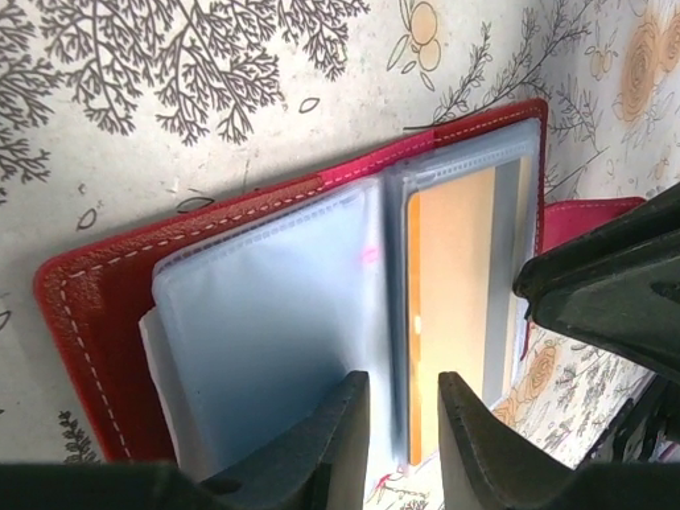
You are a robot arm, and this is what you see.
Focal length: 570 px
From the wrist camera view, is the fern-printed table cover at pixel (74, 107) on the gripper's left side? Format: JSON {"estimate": true}
